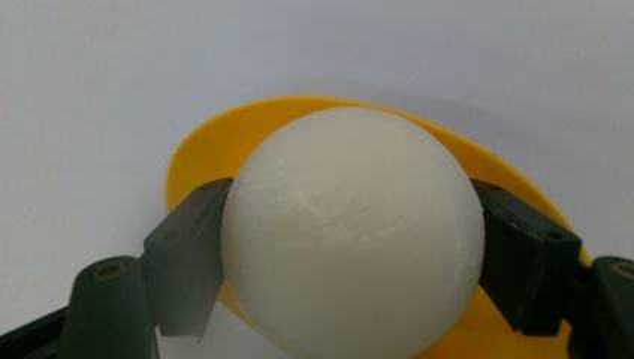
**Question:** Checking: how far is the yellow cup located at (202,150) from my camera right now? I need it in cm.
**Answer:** 11.5cm

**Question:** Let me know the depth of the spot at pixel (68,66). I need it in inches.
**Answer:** 7.9in

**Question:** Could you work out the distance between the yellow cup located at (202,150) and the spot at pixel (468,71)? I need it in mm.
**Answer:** 132mm

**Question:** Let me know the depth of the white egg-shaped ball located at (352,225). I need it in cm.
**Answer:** 6.8cm

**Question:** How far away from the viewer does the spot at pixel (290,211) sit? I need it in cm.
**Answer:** 7.0cm

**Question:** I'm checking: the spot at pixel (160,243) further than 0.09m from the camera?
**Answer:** no

